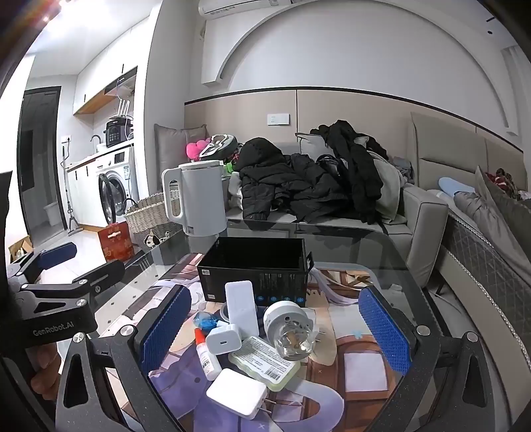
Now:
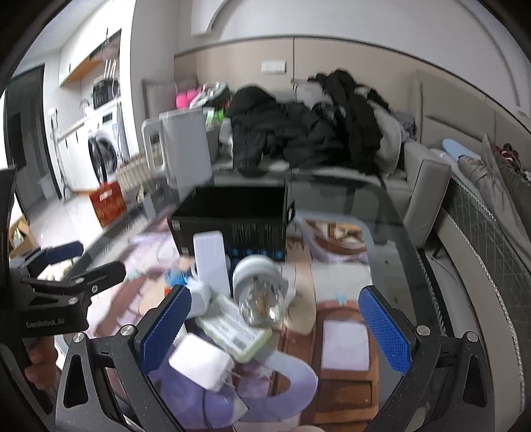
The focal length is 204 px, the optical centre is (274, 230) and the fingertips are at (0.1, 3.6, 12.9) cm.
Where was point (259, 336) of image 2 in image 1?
[290, 368]
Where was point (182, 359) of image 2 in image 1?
[217, 390]
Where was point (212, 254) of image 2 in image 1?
[242, 299]
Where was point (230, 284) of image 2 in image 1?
[259, 326]
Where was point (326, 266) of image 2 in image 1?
[342, 308]
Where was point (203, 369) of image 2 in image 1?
[241, 398]
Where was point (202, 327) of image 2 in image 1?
[235, 363]
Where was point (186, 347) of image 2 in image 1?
[221, 380]
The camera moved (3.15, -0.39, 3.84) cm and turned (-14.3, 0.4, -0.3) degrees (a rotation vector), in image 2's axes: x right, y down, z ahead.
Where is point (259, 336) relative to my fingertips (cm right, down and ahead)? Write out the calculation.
In image 1: (290, 368)
Lens distortion: too large to triangulate
Depth ≈ 18.8 cm
Right of the camera ≈ -1.6 cm
Down from the camera ≈ 10.8 cm
Offset = (right, down, depth) − fingertips = (-1.6, 10.8, 18.8) − (0.1, 3.6, 12.9) = (-1.7, 7.2, 5.9) cm
Would closing now pinch that exact spot? no
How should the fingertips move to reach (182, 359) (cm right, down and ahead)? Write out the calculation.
In image 1: (217, 390)
Lens distortion: too large to triangulate
Depth ≈ 15.8 cm
Right of the camera ≈ -9.2 cm
Down from the camera ≈ 12.9 cm
Offset = (right, down, depth) − fingertips = (-9.2, 12.9, 15.8) − (0.1, 3.6, 12.9) = (-9.3, 9.3, 2.9) cm
Would closing now pinch that exact spot? no
